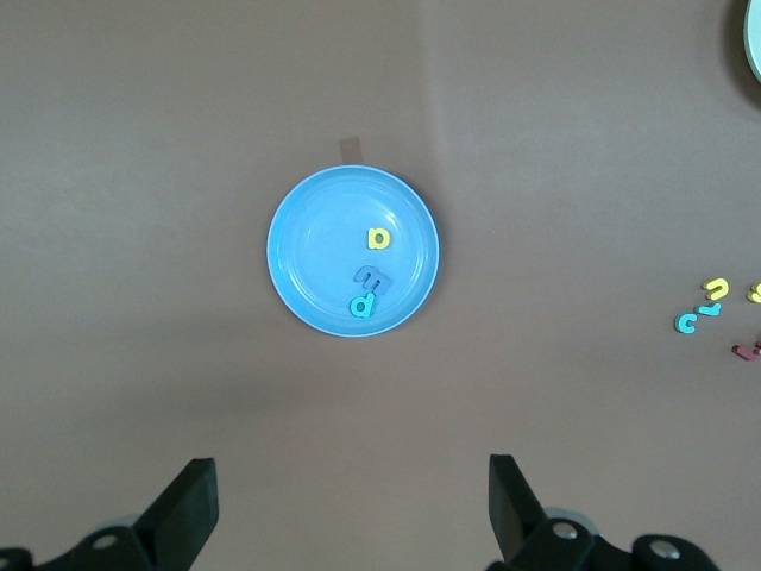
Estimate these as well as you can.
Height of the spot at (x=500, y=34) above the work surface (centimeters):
0.0
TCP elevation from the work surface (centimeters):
40.0
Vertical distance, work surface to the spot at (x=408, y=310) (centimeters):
2.1
